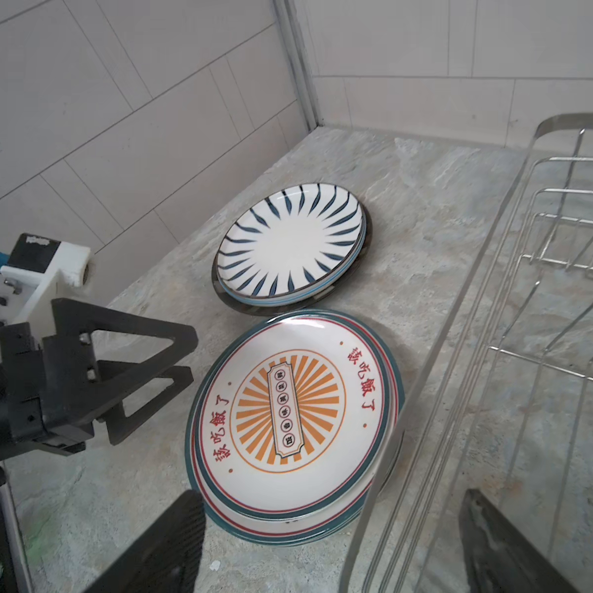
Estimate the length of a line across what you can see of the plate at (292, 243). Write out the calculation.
True size ≈ 20.4 cm
Edges: (220, 283), (361, 206)
Size in the image = √((361 - 220)² + (283 - 206)²) = 161 px
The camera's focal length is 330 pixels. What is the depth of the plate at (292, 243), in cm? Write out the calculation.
Depth = focal length · true size / size in the image = 330 · 20.4 / 161 = 41.8 cm
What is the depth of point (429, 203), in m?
0.453
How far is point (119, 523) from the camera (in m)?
0.312
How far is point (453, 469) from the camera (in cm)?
26.1
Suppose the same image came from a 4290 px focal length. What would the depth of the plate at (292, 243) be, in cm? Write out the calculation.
Depth = focal length · true size / size in the image = 4290 · 20.4 / 161 = 543.6 cm
